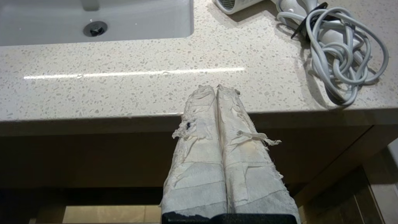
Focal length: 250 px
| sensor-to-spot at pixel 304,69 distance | 32.5 cm. |
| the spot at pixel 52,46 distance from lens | 35.9 cm. |
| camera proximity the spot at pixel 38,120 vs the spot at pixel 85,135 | The spot at pixel 38,120. |
